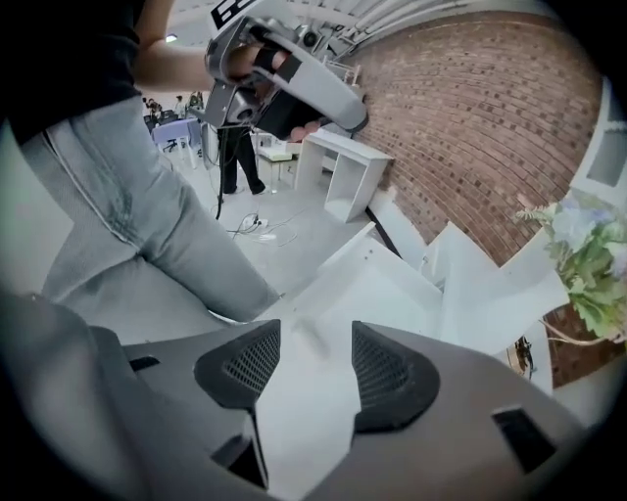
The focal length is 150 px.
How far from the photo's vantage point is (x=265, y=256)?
114.0 centimetres

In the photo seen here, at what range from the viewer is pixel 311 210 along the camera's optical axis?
5.427 feet

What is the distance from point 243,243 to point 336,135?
5.562 ft

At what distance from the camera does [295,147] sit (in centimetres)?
149.5

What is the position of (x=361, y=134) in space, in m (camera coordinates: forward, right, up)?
(1.955, 0.730, 1.823)

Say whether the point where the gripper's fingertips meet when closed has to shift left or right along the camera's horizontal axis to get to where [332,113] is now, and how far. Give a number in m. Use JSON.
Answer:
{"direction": "right", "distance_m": 0.020}

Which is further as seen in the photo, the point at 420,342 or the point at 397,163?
the point at 397,163

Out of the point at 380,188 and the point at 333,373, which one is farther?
the point at 380,188

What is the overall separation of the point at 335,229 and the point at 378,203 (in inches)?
27.63

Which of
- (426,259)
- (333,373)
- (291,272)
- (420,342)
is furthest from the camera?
(291,272)

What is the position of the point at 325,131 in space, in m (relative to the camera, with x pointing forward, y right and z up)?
(1.693, 0.145, 1.590)

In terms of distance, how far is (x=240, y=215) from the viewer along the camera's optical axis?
1.36 m

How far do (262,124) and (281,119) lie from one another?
0.03m

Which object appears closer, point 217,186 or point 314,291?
point 314,291

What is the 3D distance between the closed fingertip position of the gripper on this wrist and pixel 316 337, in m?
0.22

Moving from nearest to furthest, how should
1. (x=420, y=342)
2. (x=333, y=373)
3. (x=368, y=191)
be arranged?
(x=420, y=342)
(x=333, y=373)
(x=368, y=191)

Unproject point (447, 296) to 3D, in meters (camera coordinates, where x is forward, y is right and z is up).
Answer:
(0.259, 0.297, -0.108)

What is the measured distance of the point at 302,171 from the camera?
1.74m

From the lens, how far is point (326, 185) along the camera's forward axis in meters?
2.17

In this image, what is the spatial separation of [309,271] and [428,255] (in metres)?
0.81

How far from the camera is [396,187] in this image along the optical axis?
1.42m

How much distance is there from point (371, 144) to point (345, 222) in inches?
49.20

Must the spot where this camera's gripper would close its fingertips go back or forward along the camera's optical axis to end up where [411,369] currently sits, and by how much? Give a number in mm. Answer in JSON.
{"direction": "back", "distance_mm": 59}

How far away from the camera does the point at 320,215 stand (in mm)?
1636

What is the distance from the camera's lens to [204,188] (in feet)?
5.18

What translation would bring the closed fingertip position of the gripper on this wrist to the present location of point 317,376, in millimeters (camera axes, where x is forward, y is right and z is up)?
(125, 12, -190)

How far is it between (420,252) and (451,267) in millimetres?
993
